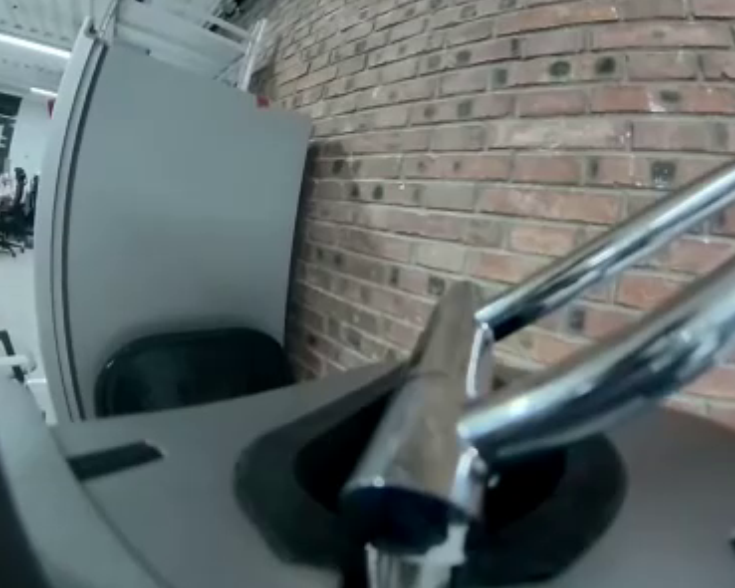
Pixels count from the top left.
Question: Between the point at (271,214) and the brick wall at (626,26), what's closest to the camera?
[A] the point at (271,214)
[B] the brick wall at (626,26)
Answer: [B]

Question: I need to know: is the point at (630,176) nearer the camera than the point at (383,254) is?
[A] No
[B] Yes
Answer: [B]

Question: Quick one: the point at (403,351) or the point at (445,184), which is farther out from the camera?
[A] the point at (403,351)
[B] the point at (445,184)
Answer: [A]

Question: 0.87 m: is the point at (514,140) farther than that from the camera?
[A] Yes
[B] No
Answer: [B]

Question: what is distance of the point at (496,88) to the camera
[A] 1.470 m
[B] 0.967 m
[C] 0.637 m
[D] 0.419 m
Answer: [D]

